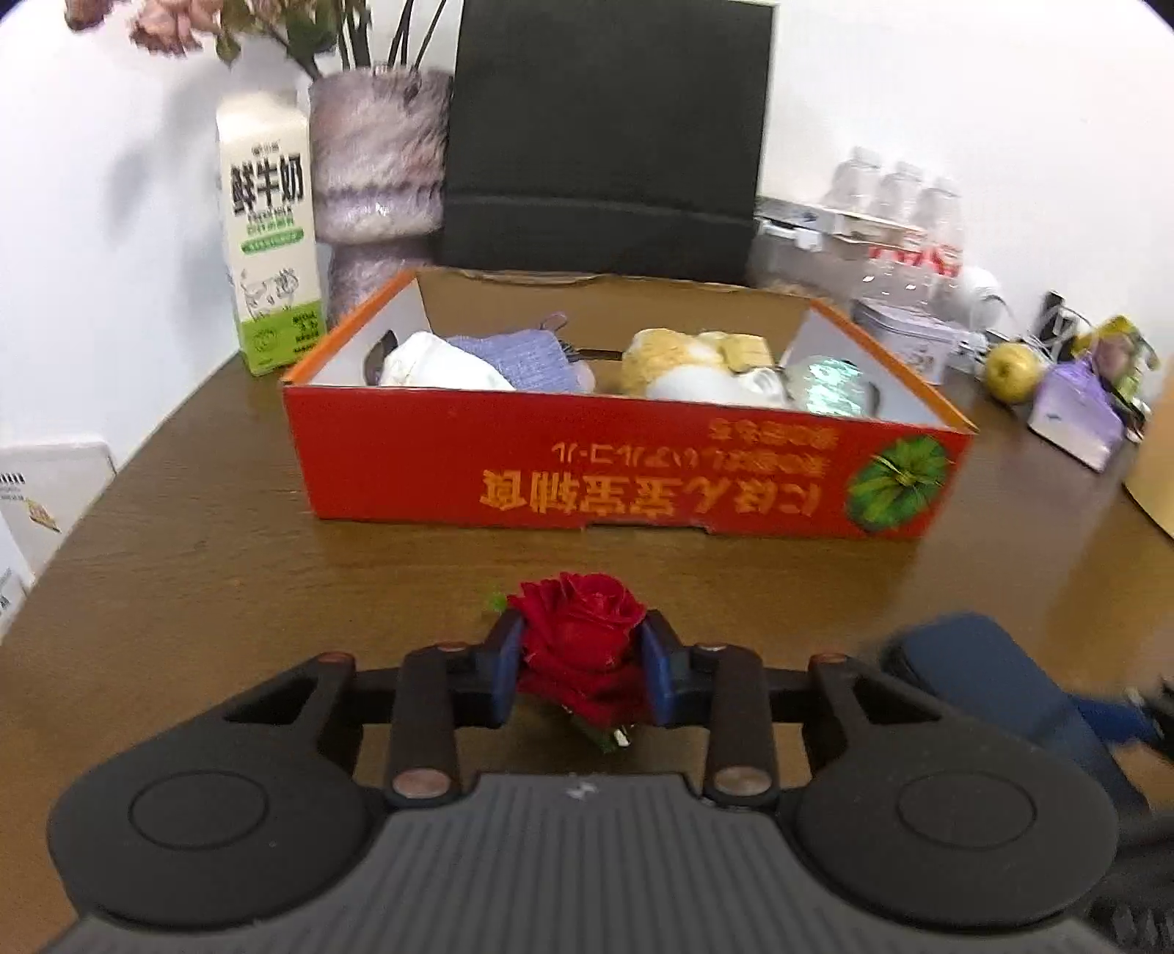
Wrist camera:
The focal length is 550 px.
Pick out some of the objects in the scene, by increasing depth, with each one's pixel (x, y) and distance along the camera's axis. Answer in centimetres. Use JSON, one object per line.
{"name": "red cardboard box", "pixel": [508, 459], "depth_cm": 21.9}
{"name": "blue-grey cloth", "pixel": [530, 360], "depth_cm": 28.5}
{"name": "milk carton", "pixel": [266, 197], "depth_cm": 31.1}
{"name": "stone flower vase", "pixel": [378, 136], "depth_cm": 32.5}
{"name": "black rectangular panel", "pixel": [624, 136], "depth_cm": 35.8}
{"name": "yellow fruit", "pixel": [1013, 371], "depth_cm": 42.7}
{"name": "white plastic tub", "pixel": [924, 343], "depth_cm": 44.6}
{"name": "clear plastic bottle", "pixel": [855, 180], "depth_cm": 45.8}
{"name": "clear plastic bottle", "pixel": [938, 210], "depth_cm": 46.7}

